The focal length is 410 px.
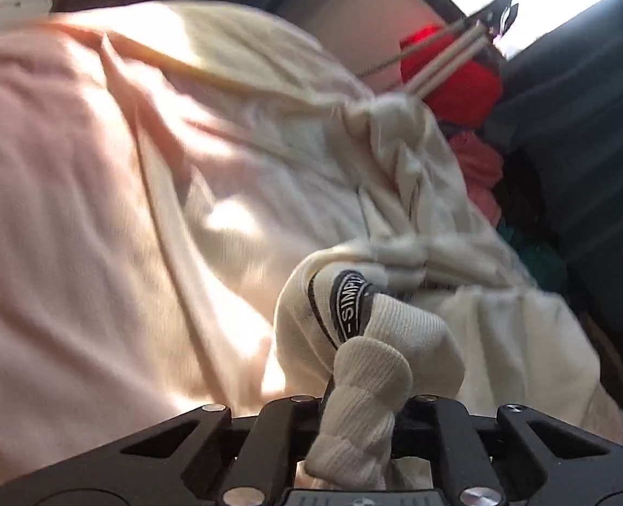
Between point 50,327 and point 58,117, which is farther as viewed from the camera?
point 58,117

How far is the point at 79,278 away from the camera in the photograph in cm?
17.0

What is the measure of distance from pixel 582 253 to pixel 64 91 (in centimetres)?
196.4

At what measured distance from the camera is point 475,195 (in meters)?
1.32

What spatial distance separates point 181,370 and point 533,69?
1.65 metres

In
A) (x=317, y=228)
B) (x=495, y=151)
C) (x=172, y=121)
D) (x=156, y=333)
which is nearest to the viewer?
(x=156, y=333)

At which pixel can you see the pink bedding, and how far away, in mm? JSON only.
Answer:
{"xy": [62, 176], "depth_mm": 186}

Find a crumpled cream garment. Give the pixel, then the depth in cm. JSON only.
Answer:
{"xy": [413, 186], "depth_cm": 52.7}

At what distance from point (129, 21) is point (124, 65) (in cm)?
8.6

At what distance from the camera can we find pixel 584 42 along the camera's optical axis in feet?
3.84

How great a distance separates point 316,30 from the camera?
161.0cm

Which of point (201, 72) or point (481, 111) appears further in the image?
point (481, 111)

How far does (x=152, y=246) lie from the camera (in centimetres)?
21.2

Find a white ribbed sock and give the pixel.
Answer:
(386, 333)

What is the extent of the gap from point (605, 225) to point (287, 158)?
1.78m

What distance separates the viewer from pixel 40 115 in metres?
0.19

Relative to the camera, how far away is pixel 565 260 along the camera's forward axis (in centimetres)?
162.3

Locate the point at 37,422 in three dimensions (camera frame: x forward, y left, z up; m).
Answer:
(0.123, 0.112, -0.063)

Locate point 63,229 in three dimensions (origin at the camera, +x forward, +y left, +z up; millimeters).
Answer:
(174, 124, 13)

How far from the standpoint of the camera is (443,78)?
1202mm
